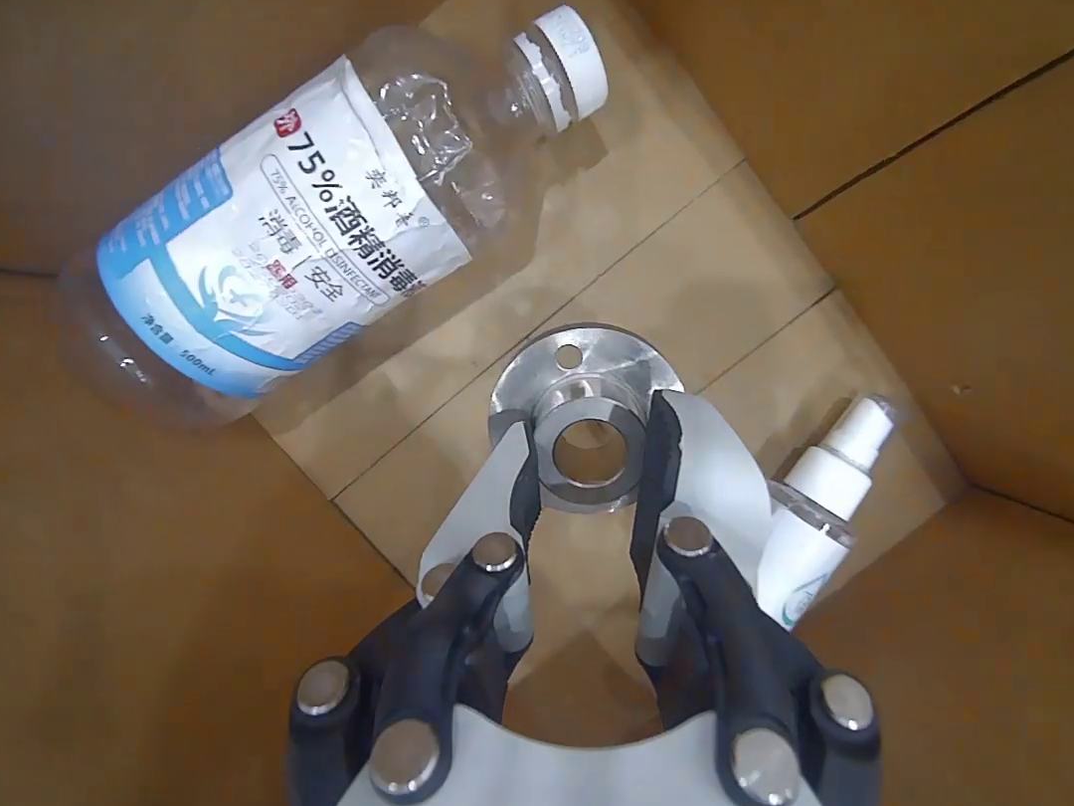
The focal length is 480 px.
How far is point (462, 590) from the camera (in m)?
0.081
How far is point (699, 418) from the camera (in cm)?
11.7
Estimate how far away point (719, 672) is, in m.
0.068
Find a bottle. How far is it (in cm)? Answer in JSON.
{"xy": [395, 168], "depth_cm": 12.6}
